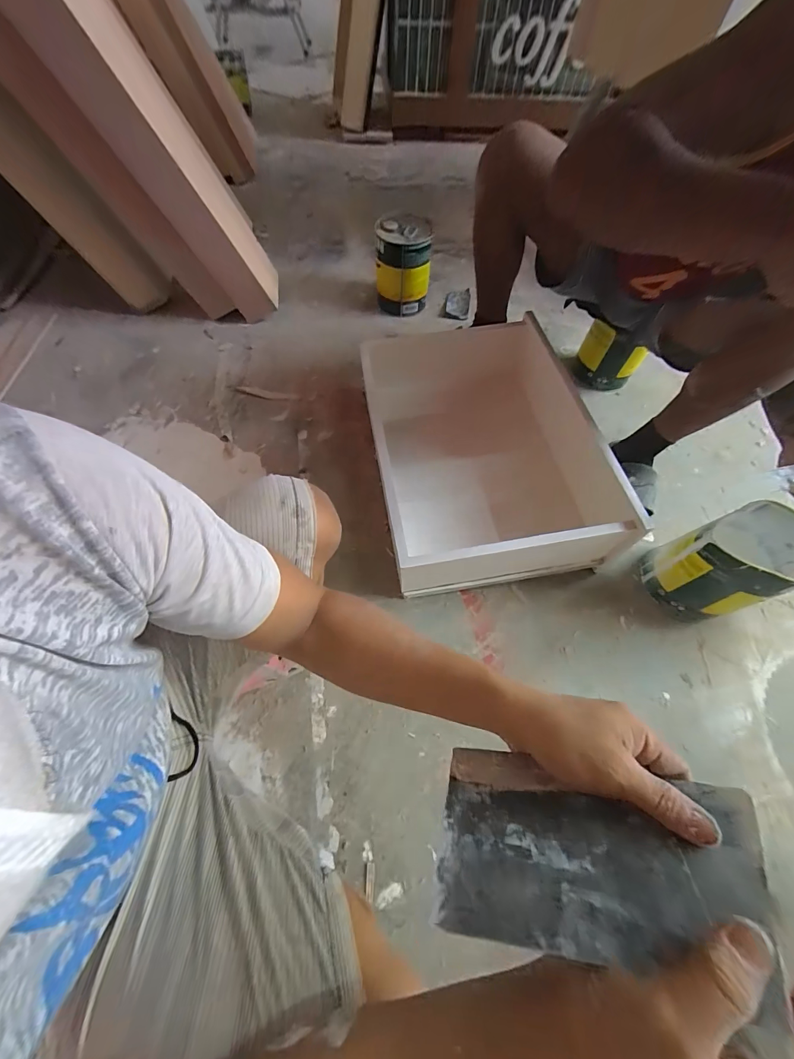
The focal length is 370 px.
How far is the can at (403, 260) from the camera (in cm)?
108.4
